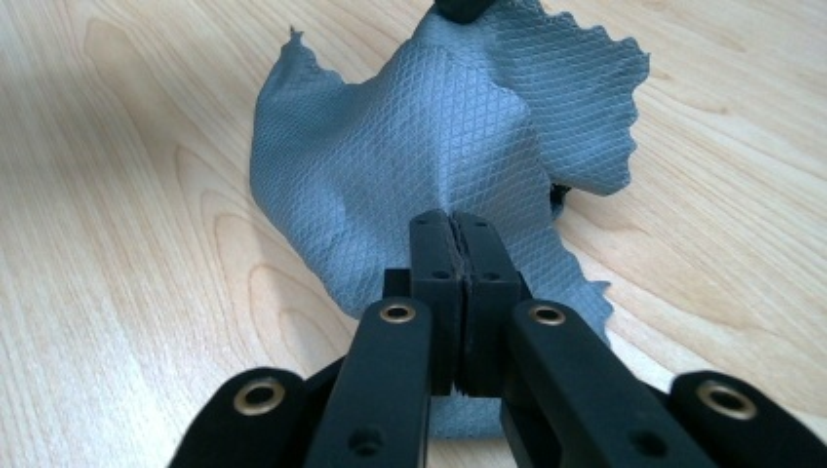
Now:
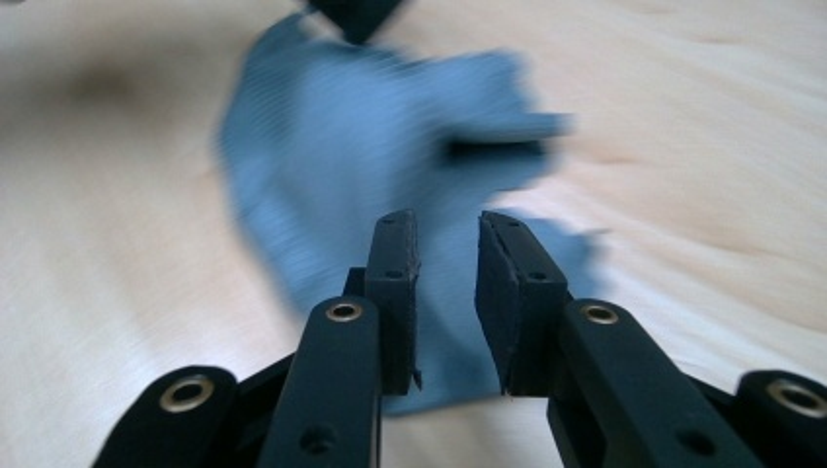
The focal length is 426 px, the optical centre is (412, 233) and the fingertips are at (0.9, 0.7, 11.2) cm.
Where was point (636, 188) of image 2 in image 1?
[642, 255]
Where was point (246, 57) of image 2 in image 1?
[257, 99]
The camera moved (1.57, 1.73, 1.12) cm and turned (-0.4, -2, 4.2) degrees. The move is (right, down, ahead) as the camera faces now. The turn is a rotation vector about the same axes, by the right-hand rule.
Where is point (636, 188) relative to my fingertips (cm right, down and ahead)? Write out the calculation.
Match in image 1: (642, 255)
Lens distortion: small
Without the rotation = (642, 255) rotated by (0.4, 2, -4.2) degrees = (662, 235)
Parallax in y = 235 - 188 = 47 px
Pixels from centre = 235 - 233 = 2 px
Depth = (focal length × move down - pixels from centre × move ahead) / parallax = (426 × 1.73 - 2 × 1.12) / 47 = (736.98 - 2.24) / 47 = 734.74 / 47 = 15.6 cm
Right of the camera = (x - centre x) × depth / focal length = (636 - 412) × 15.6 / 426 = 8.2 cm
Down from the camera = (y - centre y) × depth / focal length = (188 - 233) × 15.6 / 426 = -1.6 cm
Offset = (right, down, depth) - fingertips = (8.2, -1.6, 15.6) - (0.9, 0.7, 11.2) = (7.3, -2.3, 4.4) cm
Would closing now pinch that exact spot? no
